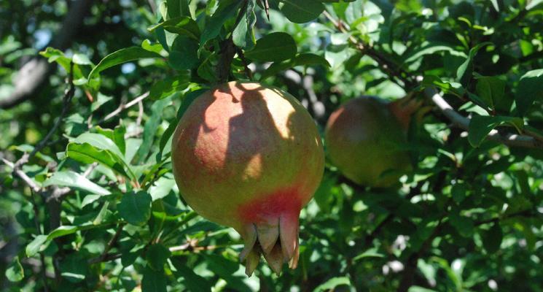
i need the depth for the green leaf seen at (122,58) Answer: 0.497 m
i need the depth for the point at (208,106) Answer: 0.453 m
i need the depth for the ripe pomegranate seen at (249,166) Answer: 0.431 m
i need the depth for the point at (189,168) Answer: 0.444 m
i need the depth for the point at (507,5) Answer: 0.644 m
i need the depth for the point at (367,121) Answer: 0.664 m
